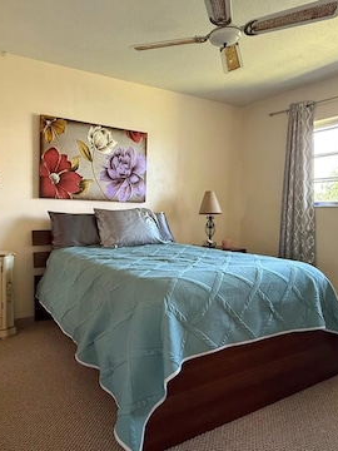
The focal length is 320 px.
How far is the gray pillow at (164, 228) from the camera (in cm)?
352.0
